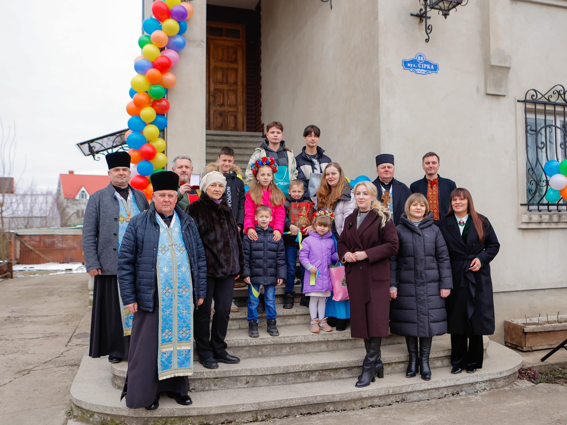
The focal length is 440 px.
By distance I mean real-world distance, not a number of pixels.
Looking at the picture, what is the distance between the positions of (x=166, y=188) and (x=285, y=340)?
1.94m

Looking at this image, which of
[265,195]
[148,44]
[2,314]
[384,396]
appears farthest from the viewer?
[2,314]

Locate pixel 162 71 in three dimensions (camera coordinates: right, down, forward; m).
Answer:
(-1.58, -1.85, 5.74)

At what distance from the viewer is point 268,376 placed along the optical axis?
12.8ft

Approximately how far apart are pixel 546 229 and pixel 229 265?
484 cm

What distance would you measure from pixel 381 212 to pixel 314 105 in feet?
14.2

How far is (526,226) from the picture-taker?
19.8ft

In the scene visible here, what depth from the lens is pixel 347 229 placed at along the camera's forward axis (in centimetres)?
409

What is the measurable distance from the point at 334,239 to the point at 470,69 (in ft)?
10.8

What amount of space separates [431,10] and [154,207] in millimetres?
4623

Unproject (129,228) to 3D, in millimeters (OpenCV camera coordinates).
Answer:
(-1156, 124, 3315)

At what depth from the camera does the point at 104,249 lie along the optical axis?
4.11 m

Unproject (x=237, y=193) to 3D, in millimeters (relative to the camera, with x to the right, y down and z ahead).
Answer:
(-506, -214, 4849)

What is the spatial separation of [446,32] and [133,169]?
4550 millimetres

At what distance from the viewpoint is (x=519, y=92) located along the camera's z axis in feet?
20.2

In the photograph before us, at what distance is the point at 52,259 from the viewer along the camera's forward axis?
2111 centimetres

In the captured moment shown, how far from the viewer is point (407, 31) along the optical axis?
569 cm

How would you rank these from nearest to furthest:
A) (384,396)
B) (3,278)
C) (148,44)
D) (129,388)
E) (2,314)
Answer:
(129,388) < (384,396) < (148,44) < (2,314) < (3,278)

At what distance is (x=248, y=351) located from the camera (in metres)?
4.22

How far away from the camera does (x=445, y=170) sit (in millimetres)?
5794

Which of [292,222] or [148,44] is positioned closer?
[292,222]

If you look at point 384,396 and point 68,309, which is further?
point 68,309

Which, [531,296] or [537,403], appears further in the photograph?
[531,296]
